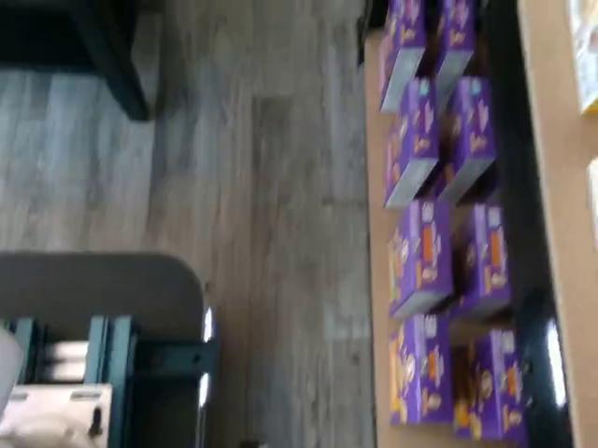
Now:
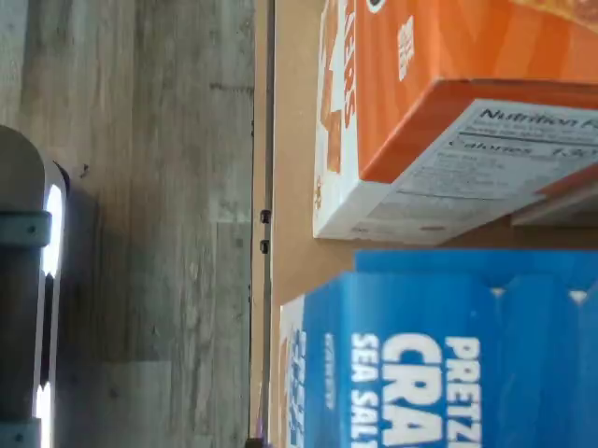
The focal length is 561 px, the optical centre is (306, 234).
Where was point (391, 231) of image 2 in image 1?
out of view
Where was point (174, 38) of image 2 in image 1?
[288, 159]
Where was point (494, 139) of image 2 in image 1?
out of view
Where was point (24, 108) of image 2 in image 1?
[150, 228]
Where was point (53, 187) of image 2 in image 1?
[207, 313]
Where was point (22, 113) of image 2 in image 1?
[148, 234]
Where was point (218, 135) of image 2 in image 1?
[331, 249]
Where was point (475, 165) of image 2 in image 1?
out of view
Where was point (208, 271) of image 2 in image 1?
[327, 389]
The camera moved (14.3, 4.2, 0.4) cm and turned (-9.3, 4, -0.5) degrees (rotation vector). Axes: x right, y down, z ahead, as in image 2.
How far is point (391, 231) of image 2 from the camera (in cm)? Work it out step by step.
Match in image 1: out of view, so can't triangulate
Depth by eye ≈ 28.2 cm
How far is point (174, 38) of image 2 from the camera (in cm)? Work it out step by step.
Match in image 1: (288, 159)
Lens distortion: small
Without the rotation = (288, 159) rotated by (9.3, -4, 0.5) degrees = (248, 62)
Parallax in x = 248 − 174 = 74 px
Pixels from centre = 248 − 306 = -58 px
Depth = (focal length × move right − pixels from centre × move ahead) / parallax = (561 × 14.3 − (-58) × 0.4) / 74 = (8022.3 − (-23.2)) / 74 = 8045.5 / 74 = 108.7 cm
